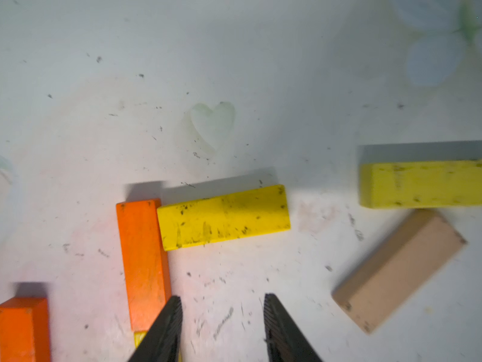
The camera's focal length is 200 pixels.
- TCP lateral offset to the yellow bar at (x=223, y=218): right by 0.3cm
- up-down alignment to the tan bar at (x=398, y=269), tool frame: down by 2.1cm
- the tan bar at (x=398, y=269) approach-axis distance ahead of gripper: 4.0cm
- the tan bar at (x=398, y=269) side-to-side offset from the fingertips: right by 12.3cm
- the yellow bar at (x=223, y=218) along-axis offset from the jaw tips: 5.3cm
